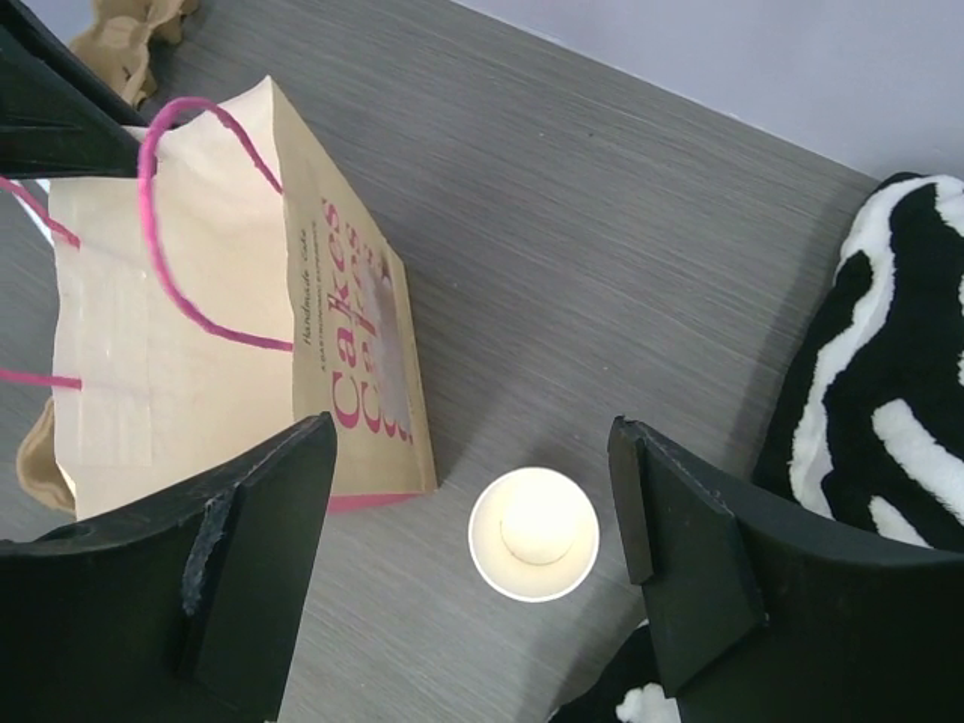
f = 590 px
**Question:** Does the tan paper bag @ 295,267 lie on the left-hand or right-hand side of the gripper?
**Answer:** The answer is left.

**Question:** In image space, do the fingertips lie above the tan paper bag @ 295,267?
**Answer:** No.

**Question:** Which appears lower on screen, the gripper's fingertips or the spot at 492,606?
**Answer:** In the image, the spot at 492,606 appears lower than the gripper's fingertips.

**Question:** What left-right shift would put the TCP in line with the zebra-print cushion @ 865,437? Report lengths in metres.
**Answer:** Estimate: 0.238 metres to the right.

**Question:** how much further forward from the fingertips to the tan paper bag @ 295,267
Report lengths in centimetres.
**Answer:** 11.7 centimetres more.

